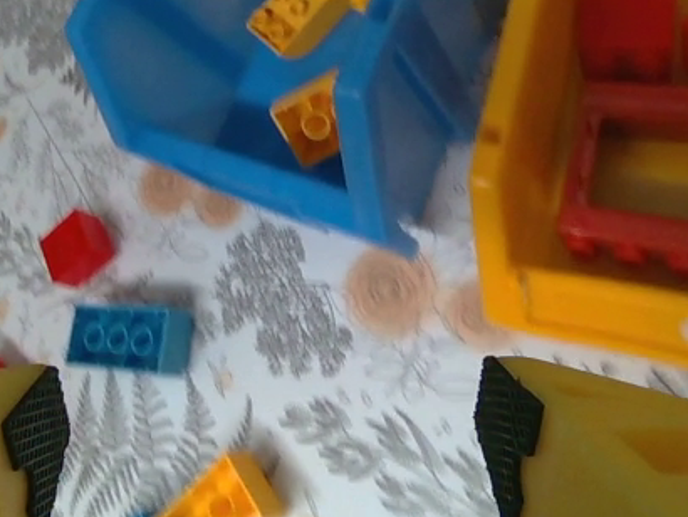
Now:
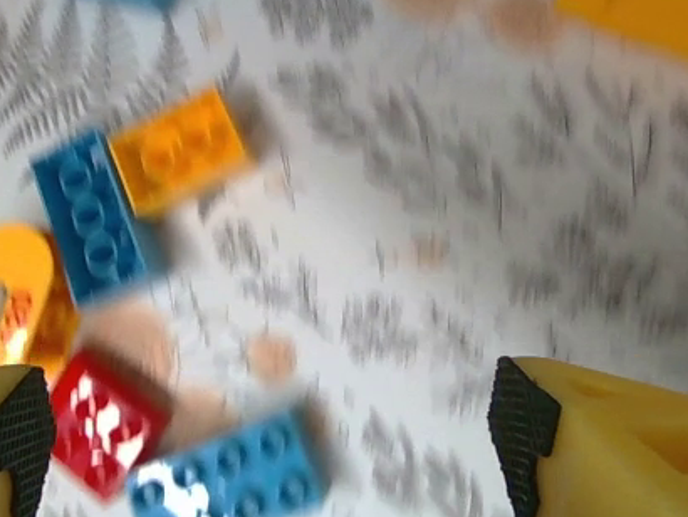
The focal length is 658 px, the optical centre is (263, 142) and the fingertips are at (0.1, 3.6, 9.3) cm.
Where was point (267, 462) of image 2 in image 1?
out of view
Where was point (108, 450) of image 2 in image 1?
out of view
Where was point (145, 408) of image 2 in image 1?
out of view
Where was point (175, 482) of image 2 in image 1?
out of view
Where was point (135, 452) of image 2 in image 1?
out of view
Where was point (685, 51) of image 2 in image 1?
[617, 345]
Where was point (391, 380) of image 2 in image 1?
out of view
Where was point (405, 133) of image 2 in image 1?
[407, 453]
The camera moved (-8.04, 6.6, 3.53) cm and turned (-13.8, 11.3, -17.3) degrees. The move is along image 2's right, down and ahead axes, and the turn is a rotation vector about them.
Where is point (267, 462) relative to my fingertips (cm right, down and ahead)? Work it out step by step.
Same point in image 1: out of view, so can't triangulate
Estimated depth ≈ 21.7 cm
Right of the camera = (x - centre x) × depth / focal length = (267 - 263) × 21.7 / 658 = 0.1 cm
Down from the camera = (y - centre y) × depth / focal length = (462 - 142) × 21.7 / 658 = 10.6 cm
From the fingertips = (right, down, depth) - fingertips = (0.1, 10.6, 21.7) - (0.1, 3.6, 9.3) = (0.0, 7.0, 12.4) cm
Between the fingers? no
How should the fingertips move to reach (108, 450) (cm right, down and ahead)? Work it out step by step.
Same point in image 1: out of view, so can't triangulate
Estimated depth ≈ 23.1 cm
Right of the camera = (x - centre x) × depth / focal length = (108 - 263) × 23.1 / 658 = -5.4 cm
Down from the camera = (y - centre y) × depth / focal length = (450 - 142) × 23.1 / 658 = 10.8 cm
From the fingertips = (right, down, depth) - fingertips = (-5.4, 10.8, 23.1) - (0.1, 3.6, 9.3) = (-5.5, 7.2, 13.8) cm
Between the fingers? no
